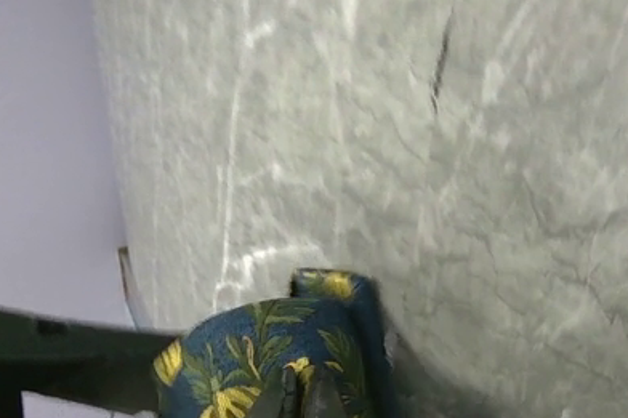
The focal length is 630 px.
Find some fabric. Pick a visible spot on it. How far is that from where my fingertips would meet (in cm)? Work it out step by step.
Where the fingertips would meet: at (306, 383), depth ≈ 14.9 cm
Fabric: at (213, 372), depth ≈ 16.0 cm
Forward = object depth − fingertip depth = 16.0 − 14.9 = 1.1 cm
Right of the fingertips ≈ -2.4 cm
Down from the fingertips ≈ -0.1 cm
Distance = √(forward² + right² + down²) = √(1.1² + (-2.4)² + (-0.1)²) = 2.6 cm
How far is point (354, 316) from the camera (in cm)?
17.0
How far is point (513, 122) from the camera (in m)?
0.11
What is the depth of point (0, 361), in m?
0.18
